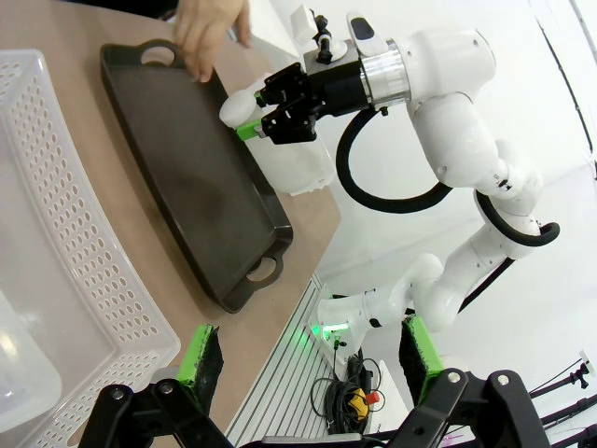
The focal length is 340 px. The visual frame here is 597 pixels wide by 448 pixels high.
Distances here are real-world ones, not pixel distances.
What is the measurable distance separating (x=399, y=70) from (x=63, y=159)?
14.16 inches

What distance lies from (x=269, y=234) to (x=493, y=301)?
4.861 ft

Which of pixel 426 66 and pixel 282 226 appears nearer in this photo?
pixel 426 66

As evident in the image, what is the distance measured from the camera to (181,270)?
40.1 cm

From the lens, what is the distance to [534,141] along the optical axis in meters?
1.316

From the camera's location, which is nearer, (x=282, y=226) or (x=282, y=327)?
(x=282, y=327)

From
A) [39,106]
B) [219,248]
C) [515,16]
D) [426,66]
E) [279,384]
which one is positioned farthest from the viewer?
[515,16]

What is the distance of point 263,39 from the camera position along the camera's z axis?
1040mm

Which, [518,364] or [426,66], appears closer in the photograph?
[426,66]

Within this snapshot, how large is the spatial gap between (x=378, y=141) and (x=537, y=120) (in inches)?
32.08

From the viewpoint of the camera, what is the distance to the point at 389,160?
5.153 feet

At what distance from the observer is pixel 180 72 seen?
520 mm

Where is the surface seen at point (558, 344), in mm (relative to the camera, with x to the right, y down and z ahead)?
(1556, 695, 1515)

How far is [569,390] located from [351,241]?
1.690m

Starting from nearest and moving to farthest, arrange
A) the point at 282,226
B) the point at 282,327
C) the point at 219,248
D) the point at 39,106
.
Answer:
the point at 39,106 → the point at 219,248 → the point at 282,327 → the point at 282,226

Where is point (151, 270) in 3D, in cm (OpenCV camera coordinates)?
(-16.6, 4.7, 35.8)

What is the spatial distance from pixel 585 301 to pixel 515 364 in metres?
0.569

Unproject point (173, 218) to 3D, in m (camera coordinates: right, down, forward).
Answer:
(-0.150, -0.012, 0.388)

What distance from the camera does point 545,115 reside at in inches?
49.17

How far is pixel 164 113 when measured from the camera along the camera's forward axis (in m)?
0.453

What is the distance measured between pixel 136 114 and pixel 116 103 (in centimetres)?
4.4

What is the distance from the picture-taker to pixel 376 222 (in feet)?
5.602

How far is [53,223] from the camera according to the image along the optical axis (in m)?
0.244
